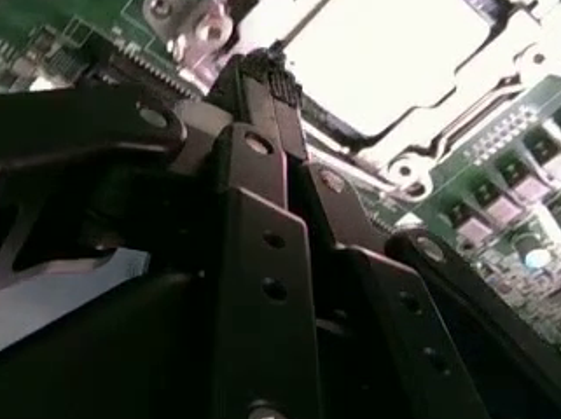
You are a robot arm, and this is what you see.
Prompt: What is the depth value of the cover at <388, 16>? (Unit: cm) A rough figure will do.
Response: 17 cm, roughly.

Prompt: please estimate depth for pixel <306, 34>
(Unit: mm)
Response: Somewhere near 168 mm.

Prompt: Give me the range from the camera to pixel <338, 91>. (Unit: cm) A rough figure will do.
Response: I'd say 18 cm.

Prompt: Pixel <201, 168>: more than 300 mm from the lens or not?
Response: No

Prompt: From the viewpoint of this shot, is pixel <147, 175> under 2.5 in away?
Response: No

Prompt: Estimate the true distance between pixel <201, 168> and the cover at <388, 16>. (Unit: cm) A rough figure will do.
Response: Looks like 8 cm.

